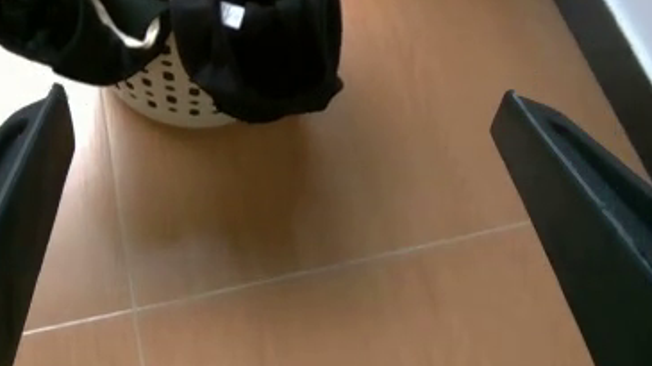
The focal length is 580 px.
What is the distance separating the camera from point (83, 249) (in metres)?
0.749

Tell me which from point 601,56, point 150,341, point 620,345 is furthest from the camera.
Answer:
point 601,56

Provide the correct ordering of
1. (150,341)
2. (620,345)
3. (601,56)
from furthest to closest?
(601,56)
(150,341)
(620,345)

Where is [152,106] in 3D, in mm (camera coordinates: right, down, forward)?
(-246, -109, 794)

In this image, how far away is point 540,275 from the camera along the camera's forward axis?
84.7 centimetres

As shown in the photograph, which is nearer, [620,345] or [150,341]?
[620,345]

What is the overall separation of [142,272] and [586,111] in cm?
72.7

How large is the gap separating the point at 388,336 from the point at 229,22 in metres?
0.451

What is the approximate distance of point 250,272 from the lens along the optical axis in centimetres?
77.9

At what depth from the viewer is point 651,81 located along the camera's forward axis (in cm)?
96.1

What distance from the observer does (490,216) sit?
0.872 metres

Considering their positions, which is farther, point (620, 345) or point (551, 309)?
point (551, 309)

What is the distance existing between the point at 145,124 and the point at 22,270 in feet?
2.369

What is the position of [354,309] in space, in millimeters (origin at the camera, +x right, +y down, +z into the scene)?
(34, 163, 782)

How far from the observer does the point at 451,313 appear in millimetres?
803

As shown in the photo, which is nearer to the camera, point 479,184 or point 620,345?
point 620,345

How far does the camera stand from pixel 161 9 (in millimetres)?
546

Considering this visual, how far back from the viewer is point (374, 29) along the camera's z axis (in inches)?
38.71

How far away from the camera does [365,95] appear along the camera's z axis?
924 mm

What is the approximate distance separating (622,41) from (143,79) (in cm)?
75.1

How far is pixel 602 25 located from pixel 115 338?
0.906 meters

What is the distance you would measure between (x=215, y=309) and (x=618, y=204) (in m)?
0.648

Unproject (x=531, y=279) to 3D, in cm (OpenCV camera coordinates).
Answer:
(27.4, 12.8, 84.2)
